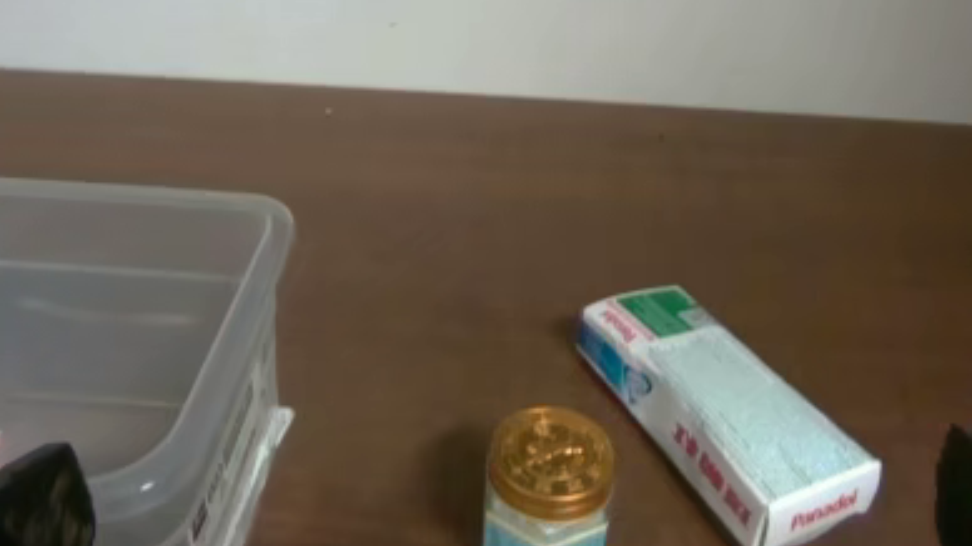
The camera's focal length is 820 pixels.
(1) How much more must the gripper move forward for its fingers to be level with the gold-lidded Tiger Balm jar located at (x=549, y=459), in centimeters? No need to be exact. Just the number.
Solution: 12
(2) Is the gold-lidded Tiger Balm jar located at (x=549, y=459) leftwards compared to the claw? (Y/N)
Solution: N
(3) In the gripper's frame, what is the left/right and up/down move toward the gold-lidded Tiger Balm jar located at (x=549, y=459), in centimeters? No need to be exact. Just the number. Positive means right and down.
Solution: [2, 11]
